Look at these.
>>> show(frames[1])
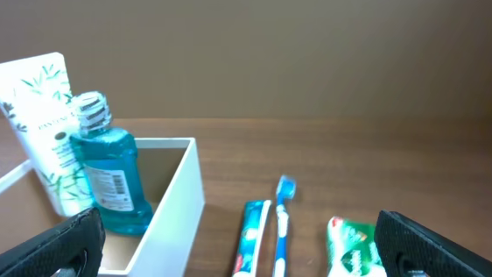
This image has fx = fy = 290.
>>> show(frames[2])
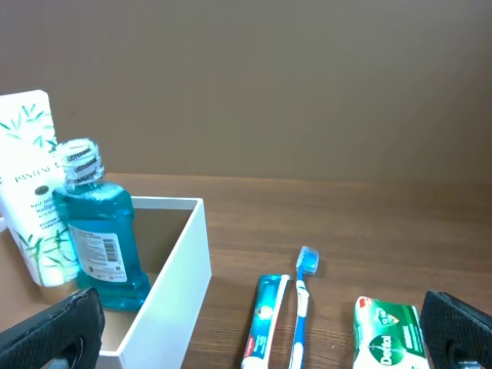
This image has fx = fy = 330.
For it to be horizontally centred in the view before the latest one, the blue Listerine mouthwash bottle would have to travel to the right.
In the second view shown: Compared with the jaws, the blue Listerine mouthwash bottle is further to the left in the image.
